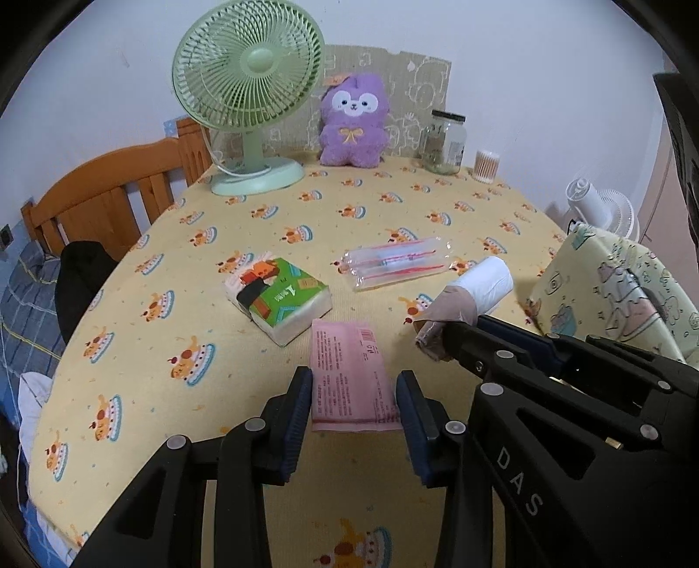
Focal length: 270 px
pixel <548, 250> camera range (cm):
31.6
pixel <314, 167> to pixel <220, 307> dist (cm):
39.6
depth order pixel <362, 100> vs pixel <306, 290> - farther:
pixel <362, 100>
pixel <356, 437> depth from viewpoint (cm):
14.2
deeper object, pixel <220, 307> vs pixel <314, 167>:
pixel <314, 167>
